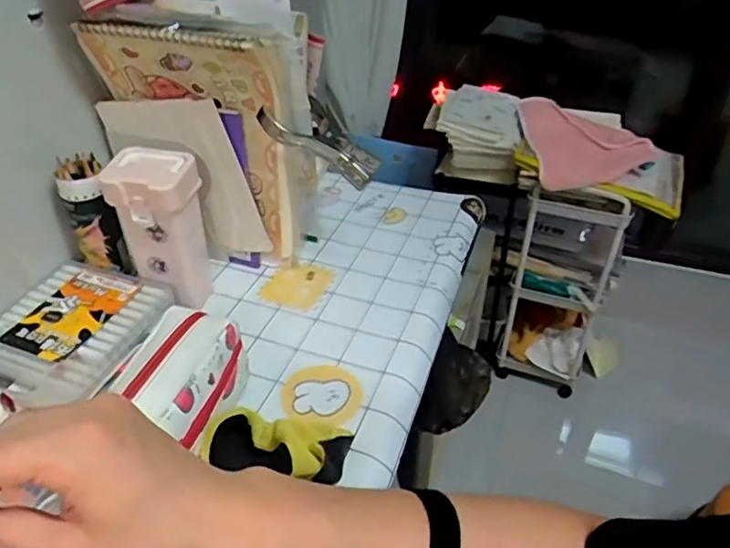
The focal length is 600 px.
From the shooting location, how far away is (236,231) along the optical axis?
72.0cm

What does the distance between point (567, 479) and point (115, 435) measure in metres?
1.621

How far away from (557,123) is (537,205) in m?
0.188

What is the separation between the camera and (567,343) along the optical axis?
1.571 m

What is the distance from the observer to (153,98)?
2.155ft

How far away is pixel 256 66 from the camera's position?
0.572m

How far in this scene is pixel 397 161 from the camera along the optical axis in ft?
5.004

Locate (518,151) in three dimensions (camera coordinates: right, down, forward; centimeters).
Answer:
(33.8, -27.0, 130.9)

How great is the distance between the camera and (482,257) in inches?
50.38

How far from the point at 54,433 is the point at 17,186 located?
431mm

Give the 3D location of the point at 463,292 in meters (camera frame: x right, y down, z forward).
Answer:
(0.187, 0.036, 1.136)

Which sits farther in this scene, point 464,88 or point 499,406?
point 499,406

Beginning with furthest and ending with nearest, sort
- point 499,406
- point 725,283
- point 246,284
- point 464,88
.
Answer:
point 725,283
point 499,406
point 464,88
point 246,284

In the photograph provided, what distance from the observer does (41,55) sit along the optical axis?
0.596 meters

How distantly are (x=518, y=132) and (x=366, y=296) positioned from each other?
780mm

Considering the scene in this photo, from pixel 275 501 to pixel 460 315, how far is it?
0.841m

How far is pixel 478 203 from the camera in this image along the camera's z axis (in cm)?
88.3

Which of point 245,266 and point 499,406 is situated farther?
point 499,406

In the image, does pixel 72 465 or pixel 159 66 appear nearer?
pixel 72 465

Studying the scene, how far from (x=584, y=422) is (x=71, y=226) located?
4.734 feet

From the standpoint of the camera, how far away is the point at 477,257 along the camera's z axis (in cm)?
125.2

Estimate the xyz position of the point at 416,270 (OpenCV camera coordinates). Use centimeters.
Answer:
(6.5, -0.4, 75.1)

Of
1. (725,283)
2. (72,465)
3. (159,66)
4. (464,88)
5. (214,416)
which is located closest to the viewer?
(72,465)
